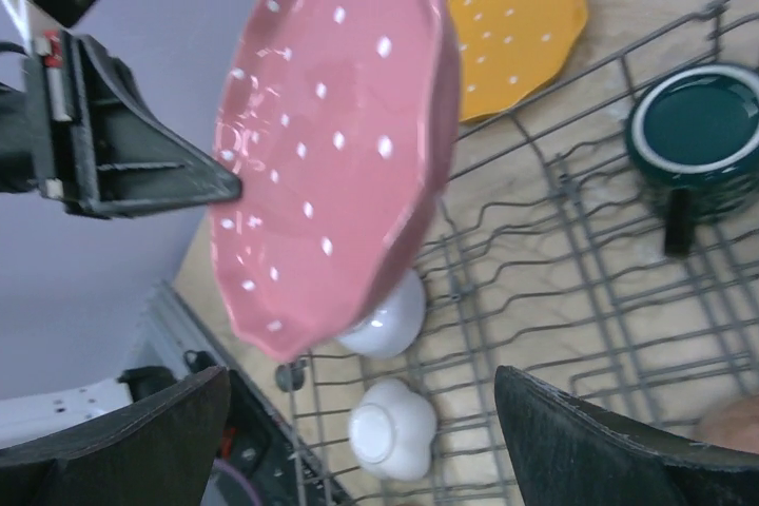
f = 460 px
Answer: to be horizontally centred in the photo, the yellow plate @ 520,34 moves left.
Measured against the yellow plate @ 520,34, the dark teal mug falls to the right in the image.
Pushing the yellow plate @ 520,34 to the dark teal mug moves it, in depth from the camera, closer
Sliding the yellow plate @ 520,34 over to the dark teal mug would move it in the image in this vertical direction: down.
